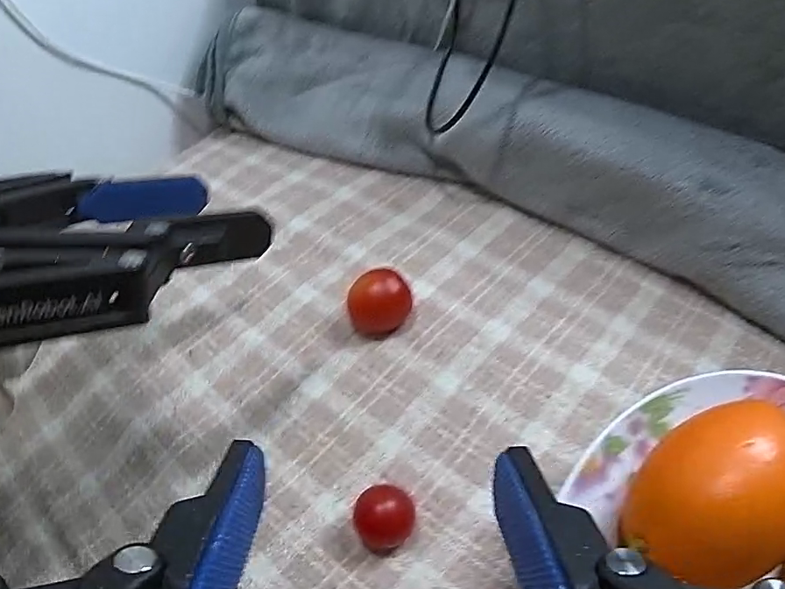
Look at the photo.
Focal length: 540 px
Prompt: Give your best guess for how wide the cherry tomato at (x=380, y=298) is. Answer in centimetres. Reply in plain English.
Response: Edge to edge, the cherry tomato at (x=380, y=298) spans 3.2 cm.

